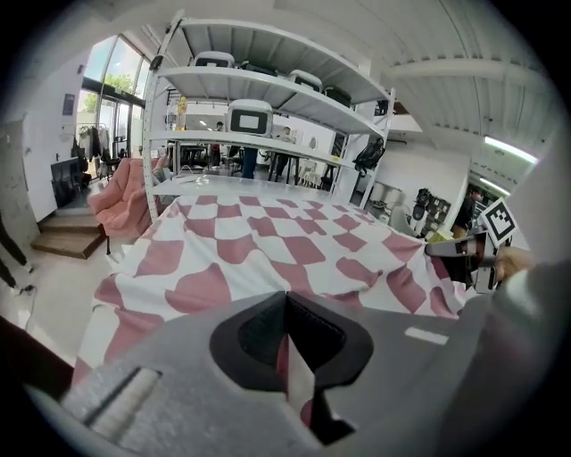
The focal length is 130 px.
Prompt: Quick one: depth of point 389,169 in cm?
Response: 397.2

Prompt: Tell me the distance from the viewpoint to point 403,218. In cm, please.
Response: 105.1

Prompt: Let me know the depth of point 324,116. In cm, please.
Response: 112.2

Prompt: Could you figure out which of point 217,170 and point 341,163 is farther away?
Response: point 217,170

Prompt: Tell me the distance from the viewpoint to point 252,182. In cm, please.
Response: 130.9

